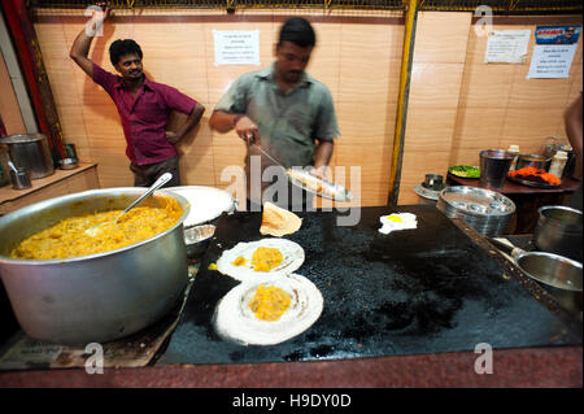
Can you tell me which is farther away, the serving ladle or the handwritten note on wall at (236, 47)?
The handwritten note on wall.
Of the man in maroon shirt at (139, 105) and the metal tray at (318, 186), which lies nearer to the camera?
The metal tray.
the handwritten note on wall at (236, 47) broader than 1 foot
(yes/no)
No.
